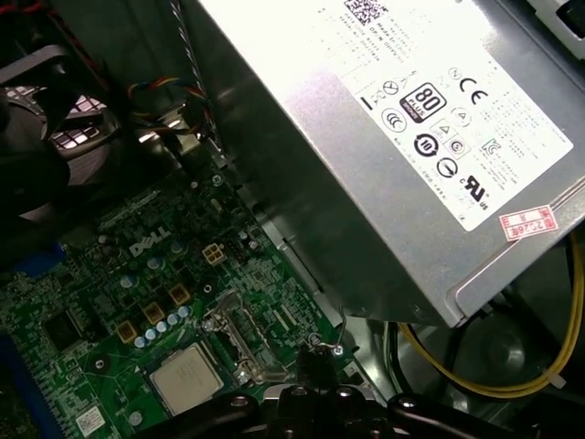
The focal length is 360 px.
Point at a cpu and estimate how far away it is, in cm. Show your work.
Location: (186, 378)
Edges: (161, 395), (210, 364)
Span in the image = √((210 − 161)² + (395 − 364)²) = 58 px
Physical span ≈ 3.2 cm
Depth = focal length × physical span ÷ span in the image = 360 × 3.2 ÷ 58 = 19.9 cm
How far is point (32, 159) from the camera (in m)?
0.128
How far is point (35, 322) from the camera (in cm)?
21.4
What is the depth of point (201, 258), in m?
0.227
